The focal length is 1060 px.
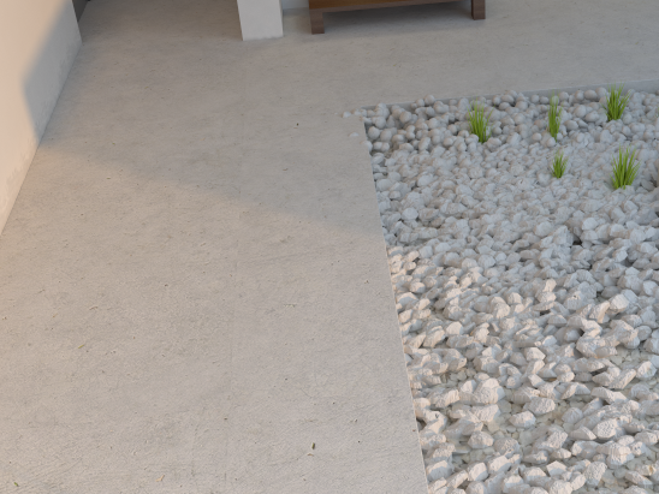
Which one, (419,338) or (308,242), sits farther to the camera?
(308,242)

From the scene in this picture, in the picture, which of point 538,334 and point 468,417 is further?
point 538,334

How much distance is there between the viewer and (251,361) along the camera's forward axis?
2471 mm

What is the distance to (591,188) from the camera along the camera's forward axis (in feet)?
10.2

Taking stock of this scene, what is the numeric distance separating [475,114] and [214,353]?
4.40ft

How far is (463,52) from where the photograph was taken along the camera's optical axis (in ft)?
13.5

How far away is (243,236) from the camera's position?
3007 mm

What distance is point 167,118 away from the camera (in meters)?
3.79

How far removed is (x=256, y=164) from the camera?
341 cm

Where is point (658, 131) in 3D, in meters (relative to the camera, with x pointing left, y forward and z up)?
(-1.04, 3.36, 0.36)

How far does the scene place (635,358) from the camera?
2.42 metres

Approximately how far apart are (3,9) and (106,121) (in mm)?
496

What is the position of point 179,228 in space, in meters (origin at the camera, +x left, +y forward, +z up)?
(0.42, 3.08, 0.05)

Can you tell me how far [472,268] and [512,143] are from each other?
77 centimetres

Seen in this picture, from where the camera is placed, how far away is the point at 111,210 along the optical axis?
127 inches

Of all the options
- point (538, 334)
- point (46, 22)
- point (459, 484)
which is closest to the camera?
point (459, 484)

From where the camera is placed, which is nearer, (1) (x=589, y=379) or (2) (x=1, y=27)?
(1) (x=589, y=379)

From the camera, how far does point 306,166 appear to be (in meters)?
3.36

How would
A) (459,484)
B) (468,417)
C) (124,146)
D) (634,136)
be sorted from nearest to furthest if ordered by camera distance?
(459,484) < (468,417) < (634,136) < (124,146)

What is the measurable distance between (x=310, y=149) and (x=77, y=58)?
1386mm

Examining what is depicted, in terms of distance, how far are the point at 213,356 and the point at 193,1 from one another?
9.15 feet

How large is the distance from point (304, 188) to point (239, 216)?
24 centimetres

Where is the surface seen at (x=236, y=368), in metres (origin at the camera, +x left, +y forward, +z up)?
(0.21, 2.45, -0.28)
